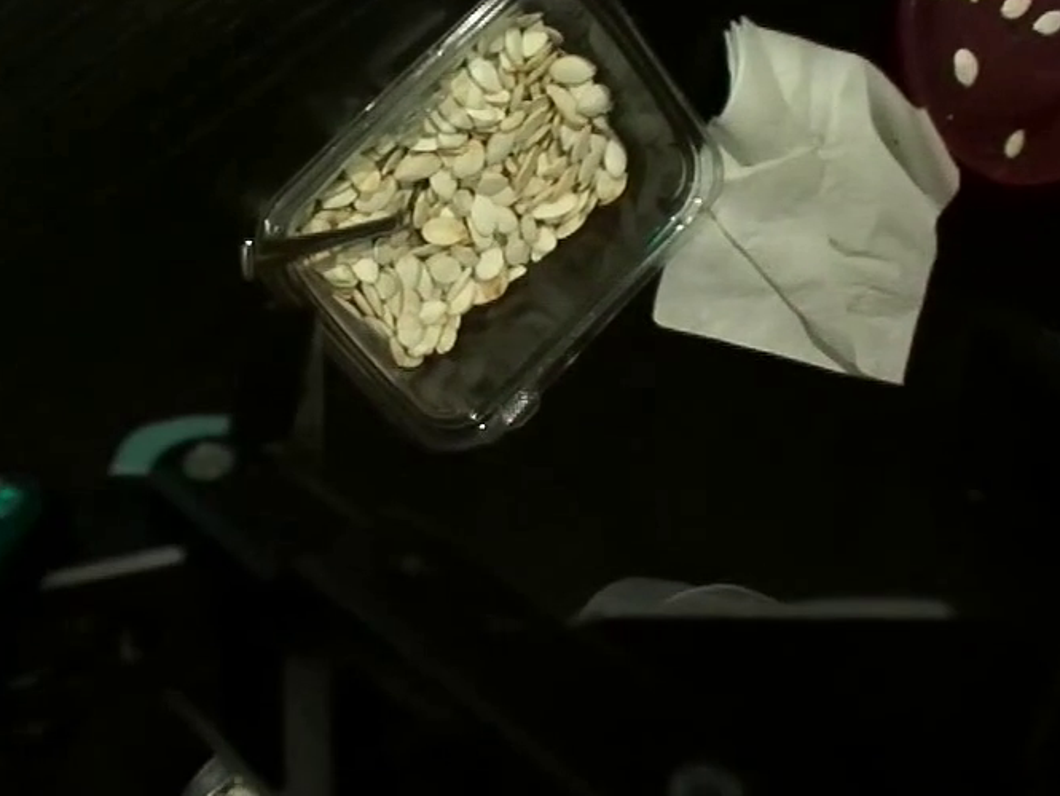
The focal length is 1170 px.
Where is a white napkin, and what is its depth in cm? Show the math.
Position in the image: (800, 267)
Endpoints: (776, 352), (857, 57)
Size in pixels = sqrt((857 - 776)**2 + (352 - 57)**2) = 306 px
True size ~ 15.5 cm
Distance from the camera = focal length * true size / size in pixels = 1170 * 15.5 / 306 = 59.3 cm
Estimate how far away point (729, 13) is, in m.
0.563
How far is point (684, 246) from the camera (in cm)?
57.1
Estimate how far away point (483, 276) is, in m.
0.517
